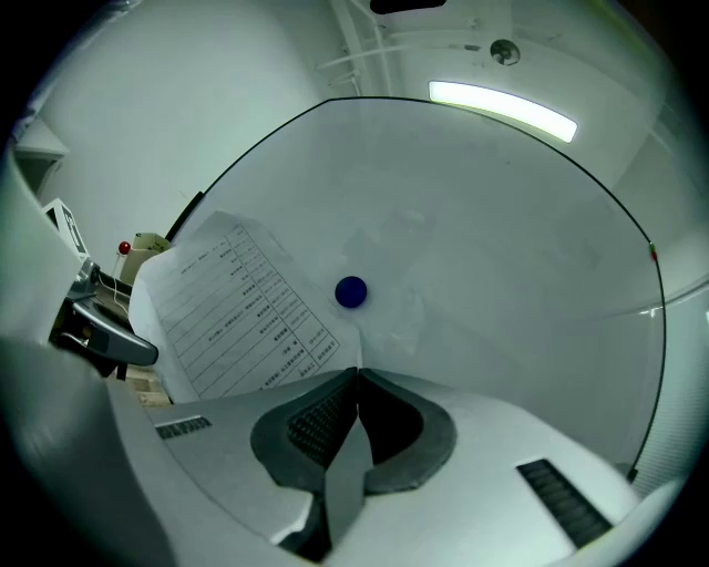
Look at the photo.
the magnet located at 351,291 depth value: 16.0 cm.
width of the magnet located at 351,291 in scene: 3.2 cm.
